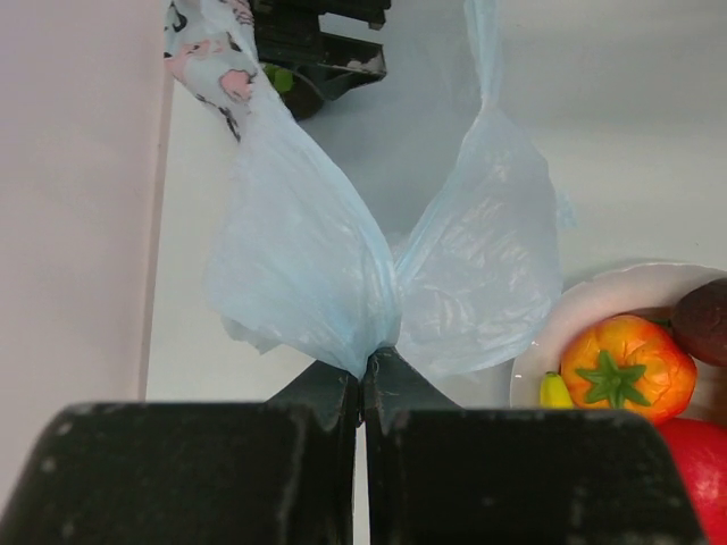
Based on this photo, what's the distance between the spot at pixel (670, 134) and the spot at pixel (368, 527)? I need it in cm.
roughly 37.6 centimeters
How far is it from the plate at (568, 317) over to the orange-red fruit at (625, 363)? I need it in cm.
roughly 5.9 centimeters
So how far away from us is the plate at (568, 317) in this picture? I need it in cm.
roughly 33.4 centimeters
